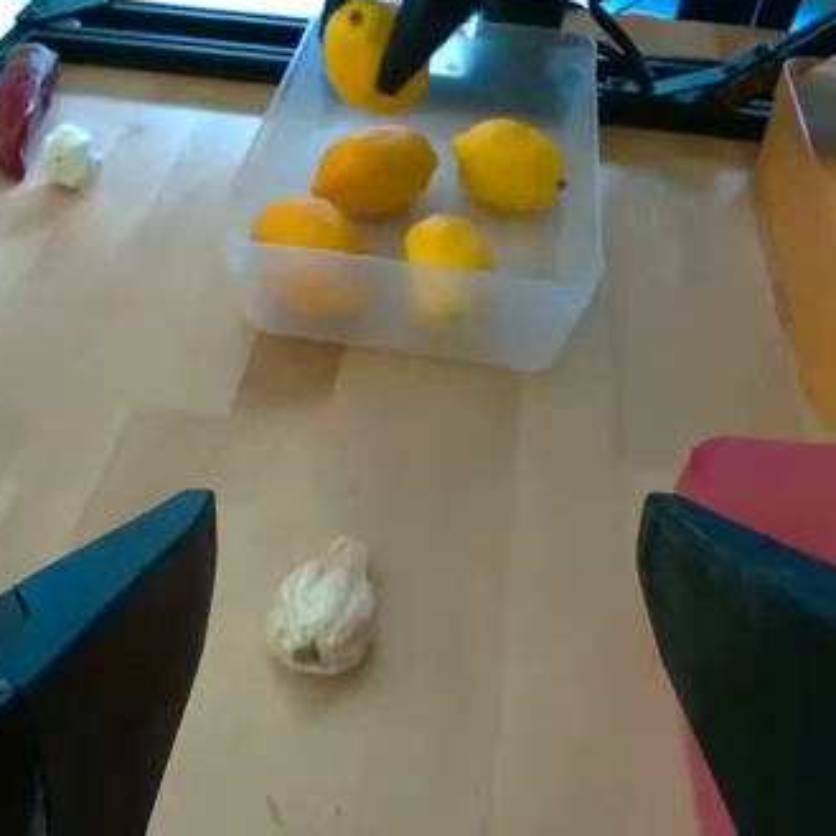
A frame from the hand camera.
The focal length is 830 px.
What's the left/right, up/down, in/out move that gets the jaws onto the whitish garlic bulb located at (323, 616)?
[A] left: 2.2cm / down: 12.4cm / forward: 15.5cm
[B] right: 2.2cm / up: 12.4cm / forward: 15.5cm
[C] left: 2.2cm / up: 12.4cm / forward: 15.5cm
[D] right: 2.2cm / down: 12.4cm / forward: 15.5cm
Answer: [A]
Robot: what's my move to the yellow lemon located at (362, 21) in my own frame, on all axes?
[A] left: 0.8cm / up: 8.6cm / forward: 33.2cm
[B] left: 0.8cm / down: 8.6cm / forward: 33.2cm
Answer: [A]
